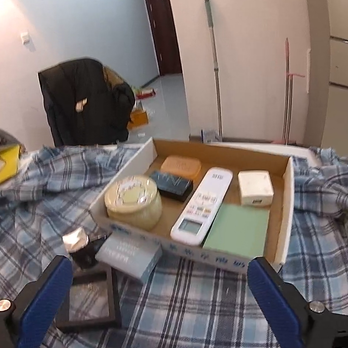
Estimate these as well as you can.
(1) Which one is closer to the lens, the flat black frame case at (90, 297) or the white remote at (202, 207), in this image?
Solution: The flat black frame case.
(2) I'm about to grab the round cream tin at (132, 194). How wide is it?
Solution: 3.0 in.
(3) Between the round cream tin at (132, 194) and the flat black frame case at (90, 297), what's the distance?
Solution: 5.3 in.
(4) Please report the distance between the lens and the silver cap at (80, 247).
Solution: 9.6 in.
